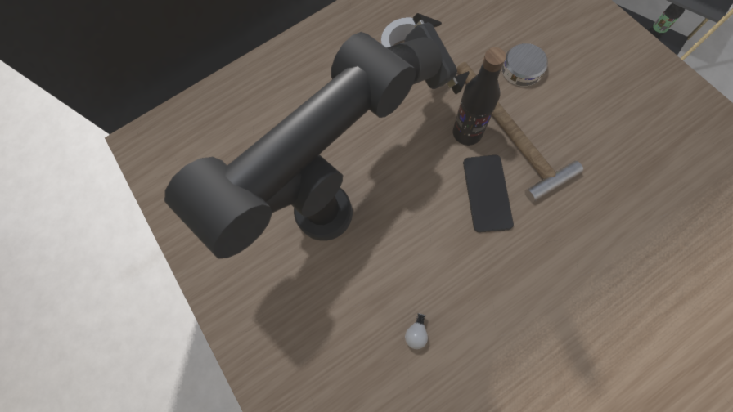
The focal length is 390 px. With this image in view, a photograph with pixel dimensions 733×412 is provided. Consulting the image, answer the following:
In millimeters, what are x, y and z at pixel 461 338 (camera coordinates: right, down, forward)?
(164, 228, 676)

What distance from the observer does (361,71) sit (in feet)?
1.713

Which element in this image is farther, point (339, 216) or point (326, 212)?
point (339, 216)

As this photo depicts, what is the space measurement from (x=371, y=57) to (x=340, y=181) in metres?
0.176

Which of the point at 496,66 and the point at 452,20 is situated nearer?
the point at 496,66

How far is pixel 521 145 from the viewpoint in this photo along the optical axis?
2.469 feet

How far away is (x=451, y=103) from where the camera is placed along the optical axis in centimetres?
81.4

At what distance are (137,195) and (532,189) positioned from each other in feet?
2.544

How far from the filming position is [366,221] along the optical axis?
2.462 feet

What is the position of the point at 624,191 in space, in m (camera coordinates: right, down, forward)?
(0.482, -0.027, 0.732)

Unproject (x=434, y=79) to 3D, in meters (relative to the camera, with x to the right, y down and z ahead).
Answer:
(0.113, -0.209, 0.648)

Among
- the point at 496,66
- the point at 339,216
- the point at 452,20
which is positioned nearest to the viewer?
the point at 496,66

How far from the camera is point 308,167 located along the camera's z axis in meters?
0.533

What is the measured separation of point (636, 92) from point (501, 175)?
33.5 centimetres

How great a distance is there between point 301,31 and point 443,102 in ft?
1.211

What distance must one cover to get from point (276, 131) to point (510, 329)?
50.8 centimetres

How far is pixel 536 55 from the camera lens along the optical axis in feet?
2.602

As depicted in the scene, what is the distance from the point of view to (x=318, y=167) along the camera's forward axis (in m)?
0.536

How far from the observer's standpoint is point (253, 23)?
903mm

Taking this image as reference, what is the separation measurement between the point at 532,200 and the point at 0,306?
1.966m

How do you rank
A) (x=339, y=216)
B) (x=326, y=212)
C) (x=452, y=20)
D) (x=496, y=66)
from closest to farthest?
(x=496, y=66)
(x=326, y=212)
(x=339, y=216)
(x=452, y=20)

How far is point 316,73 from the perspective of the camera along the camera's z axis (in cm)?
86.0
